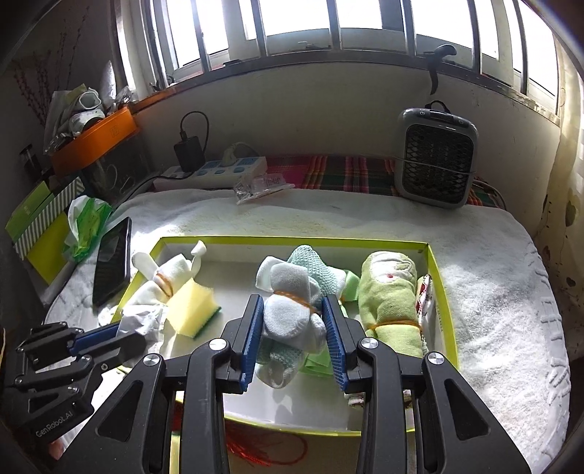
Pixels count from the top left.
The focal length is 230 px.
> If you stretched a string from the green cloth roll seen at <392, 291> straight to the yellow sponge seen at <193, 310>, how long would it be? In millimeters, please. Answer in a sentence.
Between the green cloth roll seen at <392, 291> and the yellow sponge seen at <193, 310>, the distance is 144 mm.
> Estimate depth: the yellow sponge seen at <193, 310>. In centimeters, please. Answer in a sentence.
In camera coordinates, the yellow sponge seen at <193, 310> has a depth of 15.7 cm.
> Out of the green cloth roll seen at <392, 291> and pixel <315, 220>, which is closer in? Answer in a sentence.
Measured from the camera, the closer of the green cloth roll seen at <392, 291> and pixel <315, 220> is the green cloth roll seen at <392, 291>.
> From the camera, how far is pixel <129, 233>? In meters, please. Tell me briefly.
The camera sees pixel <129, 233> at a depth of 0.283 m.
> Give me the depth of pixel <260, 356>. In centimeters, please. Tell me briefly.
Pixel <260, 356> sits 10.1 cm from the camera.
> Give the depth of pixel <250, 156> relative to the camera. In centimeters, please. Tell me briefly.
From the lens, pixel <250, 156> is about 43.4 cm away.
